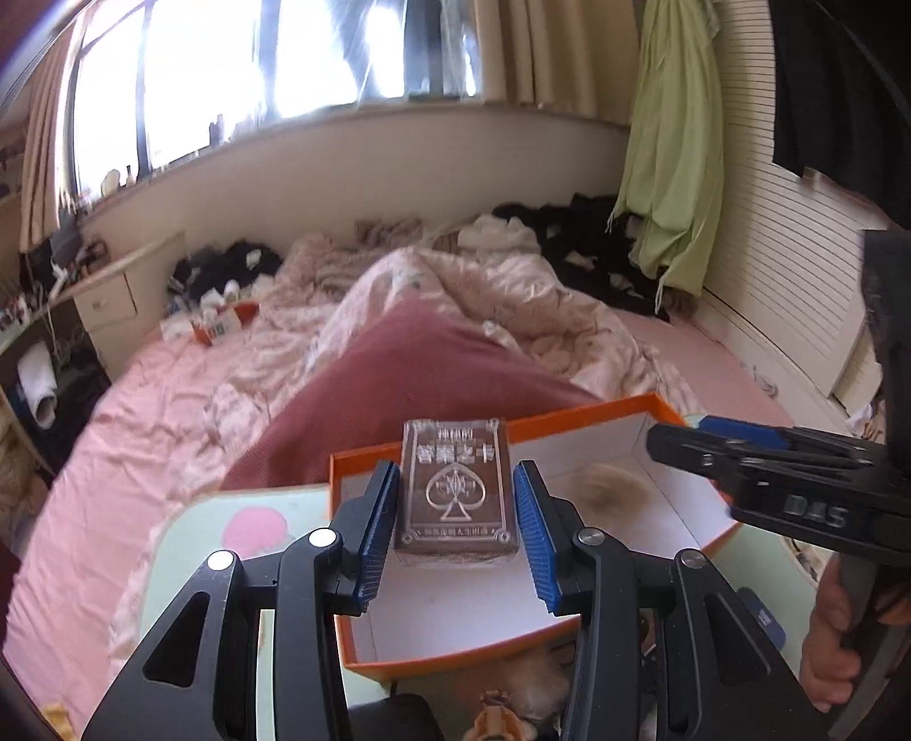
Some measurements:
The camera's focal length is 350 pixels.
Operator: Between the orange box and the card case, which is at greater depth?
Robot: the orange box
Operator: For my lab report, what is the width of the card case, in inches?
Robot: 1.4 inches
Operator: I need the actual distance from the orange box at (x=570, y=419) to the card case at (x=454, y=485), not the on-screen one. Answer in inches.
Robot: 5.9 inches
